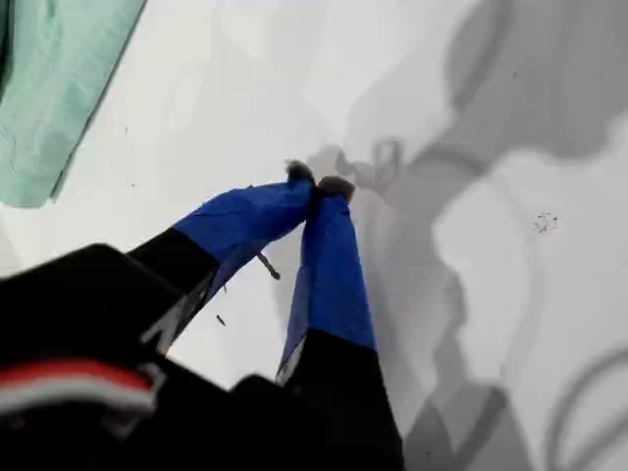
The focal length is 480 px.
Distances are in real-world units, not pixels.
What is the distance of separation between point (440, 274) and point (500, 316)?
24mm

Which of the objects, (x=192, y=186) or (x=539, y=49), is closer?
(x=539, y=49)

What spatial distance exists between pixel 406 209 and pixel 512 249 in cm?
3.8

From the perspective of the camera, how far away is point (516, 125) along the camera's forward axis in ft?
0.49

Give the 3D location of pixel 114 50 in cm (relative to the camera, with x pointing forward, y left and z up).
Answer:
(24.3, 9.8, 9.3)

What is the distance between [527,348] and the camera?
0.16 meters

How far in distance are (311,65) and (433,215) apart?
73 mm

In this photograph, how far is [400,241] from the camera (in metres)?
0.18

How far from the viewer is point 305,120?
0.19 meters

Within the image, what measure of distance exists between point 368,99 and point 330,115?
0.054ft

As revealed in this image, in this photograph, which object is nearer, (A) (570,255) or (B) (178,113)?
(A) (570,255)

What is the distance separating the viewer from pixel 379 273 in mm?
183

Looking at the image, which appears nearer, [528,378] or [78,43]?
[528,378]

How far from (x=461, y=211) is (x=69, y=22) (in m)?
0.21

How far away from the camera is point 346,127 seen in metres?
0.18

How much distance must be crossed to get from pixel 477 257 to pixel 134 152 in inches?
7.03

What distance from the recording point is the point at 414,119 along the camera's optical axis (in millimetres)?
165

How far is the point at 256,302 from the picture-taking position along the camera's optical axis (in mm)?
221

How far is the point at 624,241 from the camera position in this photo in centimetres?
13.9

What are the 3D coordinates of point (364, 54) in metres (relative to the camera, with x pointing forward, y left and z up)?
(0.171, -0.019, 0.064)

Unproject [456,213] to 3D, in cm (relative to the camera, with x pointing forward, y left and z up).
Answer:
(16.4, -4.9, 0.8)
